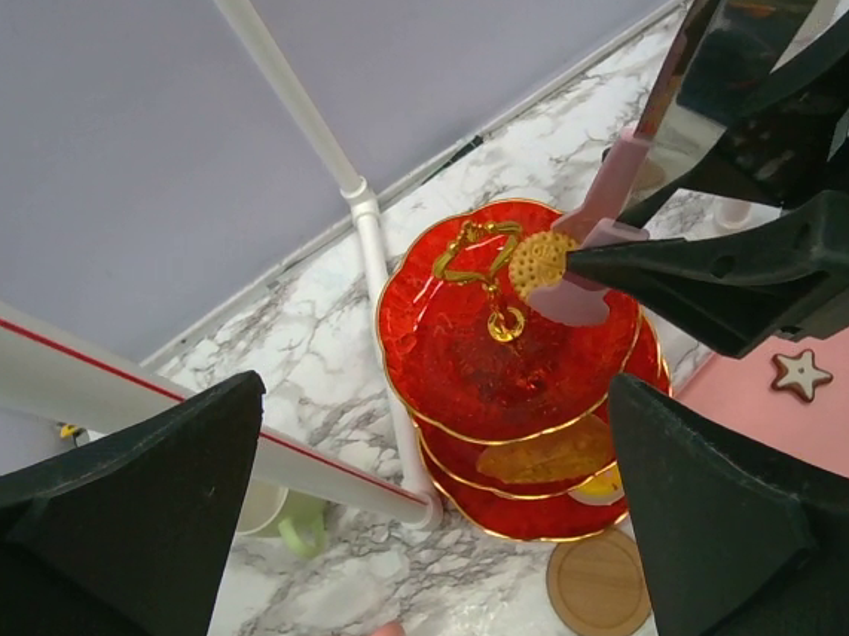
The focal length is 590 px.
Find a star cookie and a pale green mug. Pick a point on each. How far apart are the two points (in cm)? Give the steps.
Star cookie: pixel (800, 378), depth ≈ 51.6 cm
Pale green mug: pixel (274, 511), depth ≈ 53.8 cm
Offset in the image plane ≈ 49.3 cm
Depth offset = 53.8 − 51.6 = 2.2 cm
Straight-line distance = √(offset in the image plane² + depth offset²) = √(49.3² + 2.2²) = 49.3 cm
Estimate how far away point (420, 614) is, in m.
0.522
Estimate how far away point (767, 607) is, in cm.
7.3
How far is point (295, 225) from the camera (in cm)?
70.2
